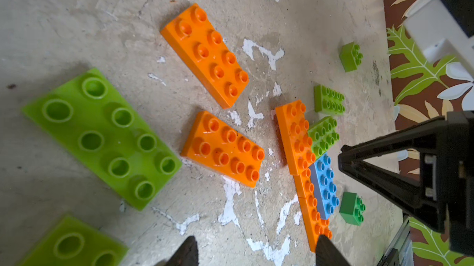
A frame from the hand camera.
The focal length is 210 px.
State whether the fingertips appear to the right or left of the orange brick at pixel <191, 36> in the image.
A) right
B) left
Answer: A
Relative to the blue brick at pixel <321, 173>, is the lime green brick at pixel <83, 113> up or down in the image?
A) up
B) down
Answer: A
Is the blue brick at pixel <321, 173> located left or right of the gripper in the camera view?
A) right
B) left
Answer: A
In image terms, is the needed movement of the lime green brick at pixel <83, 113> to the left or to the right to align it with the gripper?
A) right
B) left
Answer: A
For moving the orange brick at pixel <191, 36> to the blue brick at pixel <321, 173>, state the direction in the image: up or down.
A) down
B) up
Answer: A
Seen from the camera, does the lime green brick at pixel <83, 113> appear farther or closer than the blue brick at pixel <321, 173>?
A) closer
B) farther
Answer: A
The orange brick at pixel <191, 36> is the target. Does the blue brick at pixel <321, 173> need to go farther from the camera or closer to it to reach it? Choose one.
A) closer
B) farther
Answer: A
